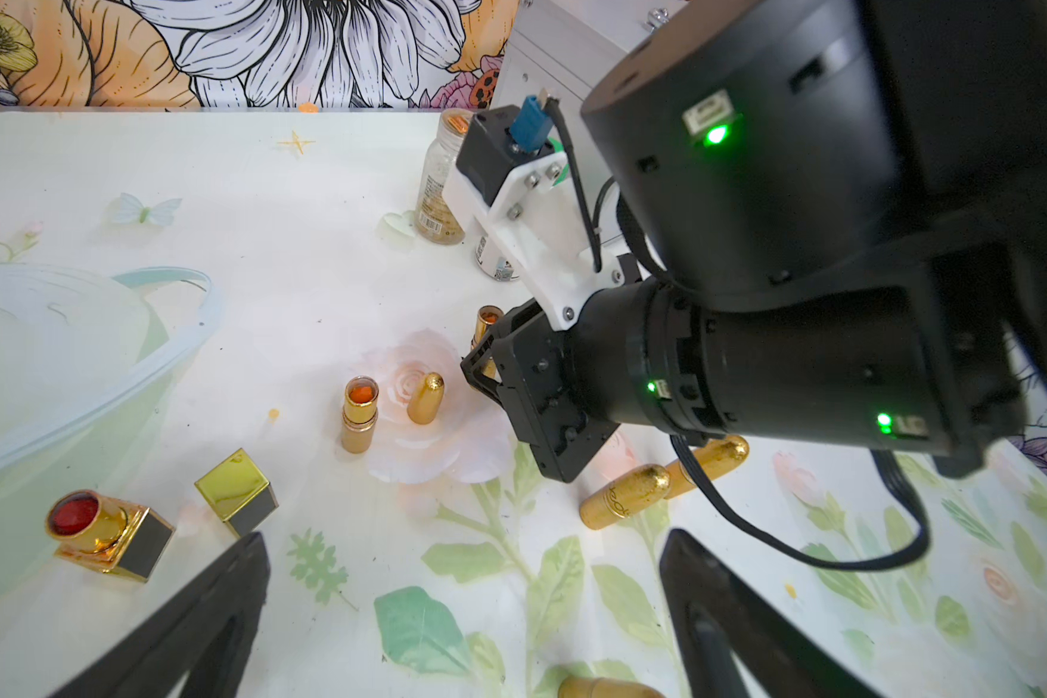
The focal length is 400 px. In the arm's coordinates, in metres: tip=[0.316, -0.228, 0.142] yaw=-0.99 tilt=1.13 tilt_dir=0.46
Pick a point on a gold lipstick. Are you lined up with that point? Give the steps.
Gold lipstick: pixel (110, 532)
Where the gripper would land, going straight down: (400, 606)
Offset right in the picture: about -0.120 m
Offset up in the picture: about 0.017 m
Picture right, in the arm's axes = (cos(yaw), sin(yaw)) = (cos(-0.99), sin(-0.99)) = (0.549, -0.836)
Picture up, in the arm's axes = (-sin(yaw), cos(yaw)) = (0.836, 0.549)
Move = offset right * picture right + offset up * picture up = -0.120 * (0.549, -0.836) + 0.017 * (0.836, 0.549) = (-0.052, 0.110) m
Target = tip + move = (0.316, -0.228) + (-0.052, 0.110) = (0.264, -0.118) m
Length of the move = sqrt((-0.052)^2 + 0.110^2) = 0.122 m
Lined up (within 0.02 m)? 0.122 >= 0.02, so no
